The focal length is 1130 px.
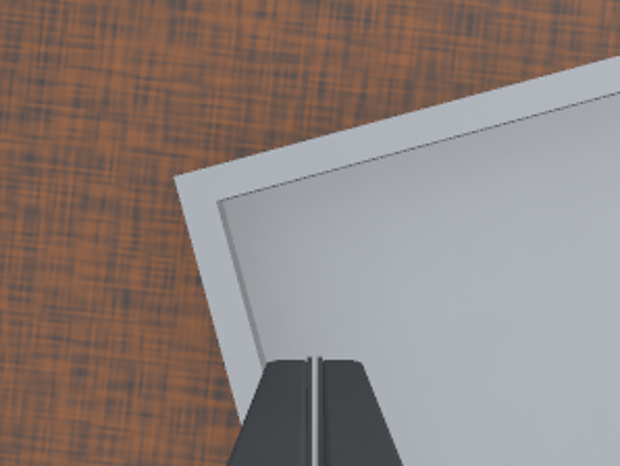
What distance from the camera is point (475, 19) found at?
278mm

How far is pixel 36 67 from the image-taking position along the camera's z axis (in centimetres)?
27.8

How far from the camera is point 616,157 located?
27.6 centimetres

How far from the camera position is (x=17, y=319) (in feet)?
0.92

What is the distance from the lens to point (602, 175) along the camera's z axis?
276mm

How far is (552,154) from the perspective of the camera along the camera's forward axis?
0.905 feet

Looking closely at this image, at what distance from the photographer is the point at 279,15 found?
27.8 centimetres
